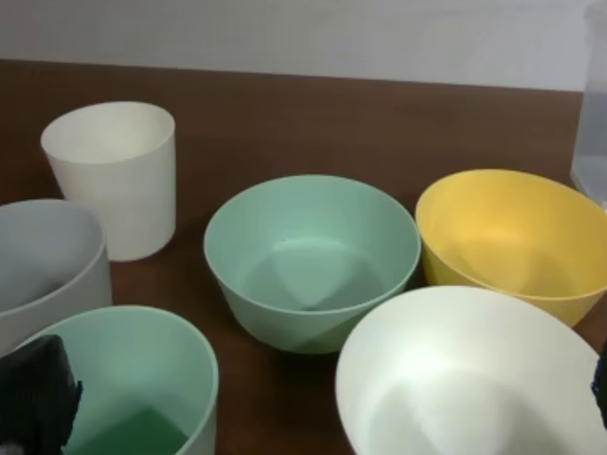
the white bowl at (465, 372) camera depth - 278 mm.
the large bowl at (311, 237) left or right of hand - Left.
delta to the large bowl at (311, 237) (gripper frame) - Left: 20 mm, down: 133 mm, forward: 243 mm.
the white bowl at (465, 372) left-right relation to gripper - Right.
